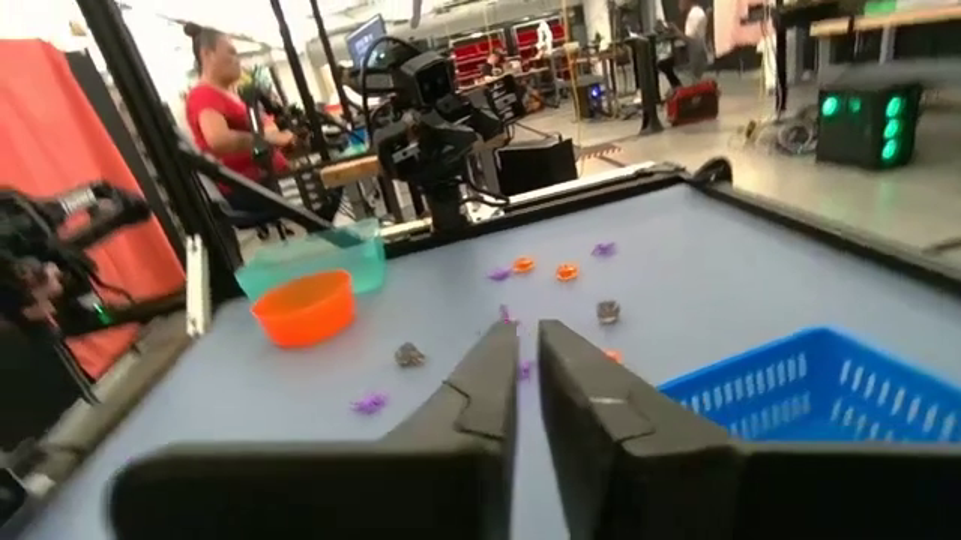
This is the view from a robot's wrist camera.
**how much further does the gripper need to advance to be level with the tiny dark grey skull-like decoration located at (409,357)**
~29.1 cm

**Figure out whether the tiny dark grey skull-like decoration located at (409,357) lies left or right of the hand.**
left

